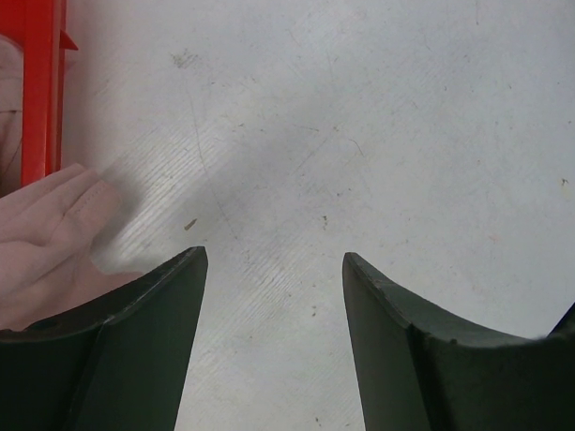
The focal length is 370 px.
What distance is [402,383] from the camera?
72mm

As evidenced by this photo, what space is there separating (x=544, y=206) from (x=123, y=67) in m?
0.41

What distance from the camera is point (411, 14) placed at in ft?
1.08

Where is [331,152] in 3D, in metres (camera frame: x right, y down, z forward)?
(0.038, -0.054, 0.318)

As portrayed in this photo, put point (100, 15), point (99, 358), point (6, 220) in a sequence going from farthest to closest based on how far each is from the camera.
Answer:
point (100, 15) → point (6, 220) → point (99, 358)

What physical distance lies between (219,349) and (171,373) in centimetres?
20.9

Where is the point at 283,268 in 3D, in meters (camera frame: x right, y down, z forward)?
(-0.003, 0.045, 0.315)

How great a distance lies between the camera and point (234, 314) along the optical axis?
1.009 feet

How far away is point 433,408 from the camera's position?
62 millimetres

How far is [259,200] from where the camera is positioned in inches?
12.08

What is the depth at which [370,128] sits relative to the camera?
0.33 metres

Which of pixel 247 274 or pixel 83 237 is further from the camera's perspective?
pixel 247 274

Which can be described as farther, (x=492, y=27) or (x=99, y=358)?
(x=492, y=27)

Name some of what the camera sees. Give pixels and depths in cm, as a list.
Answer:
- red tray (38,81): 19.9 cm
- beige-pink t-shirt (43,231): 18.5 cm

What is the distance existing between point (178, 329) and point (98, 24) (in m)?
0.26

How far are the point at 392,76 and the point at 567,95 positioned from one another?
19.7 centimetres

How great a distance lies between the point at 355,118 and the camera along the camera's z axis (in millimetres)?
322

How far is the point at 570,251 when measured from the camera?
38.6 cm
